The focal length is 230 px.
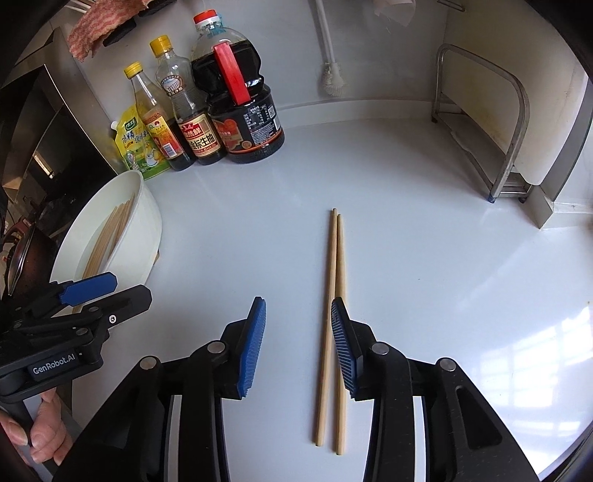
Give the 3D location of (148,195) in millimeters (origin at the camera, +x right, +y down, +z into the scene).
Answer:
(-213, -81, 268)

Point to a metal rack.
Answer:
(493, 148)

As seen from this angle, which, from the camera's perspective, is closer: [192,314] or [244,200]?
[192,314]

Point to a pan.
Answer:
(22, 245)

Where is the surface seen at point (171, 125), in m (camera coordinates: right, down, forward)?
(-0.224, -0.225, 0.313)

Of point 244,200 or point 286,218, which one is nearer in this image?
point 286,218

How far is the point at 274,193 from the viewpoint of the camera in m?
0.292

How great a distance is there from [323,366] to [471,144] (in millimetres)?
363

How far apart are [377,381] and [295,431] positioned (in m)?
0.136

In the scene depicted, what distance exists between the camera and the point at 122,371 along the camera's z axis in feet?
0.649

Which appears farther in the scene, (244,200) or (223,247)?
(244,200)

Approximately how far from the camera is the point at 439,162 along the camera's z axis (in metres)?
0.265

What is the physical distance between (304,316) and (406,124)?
0.362 m

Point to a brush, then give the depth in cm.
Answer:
[334,82], 29.2 cm

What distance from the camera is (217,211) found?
29.8cm

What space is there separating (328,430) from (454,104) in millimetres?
521

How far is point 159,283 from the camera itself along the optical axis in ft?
0.843

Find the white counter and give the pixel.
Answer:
(426,260)

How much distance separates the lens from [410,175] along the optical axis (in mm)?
262

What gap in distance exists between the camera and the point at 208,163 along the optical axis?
371 mm

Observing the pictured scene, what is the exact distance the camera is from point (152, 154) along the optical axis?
1.255 ft
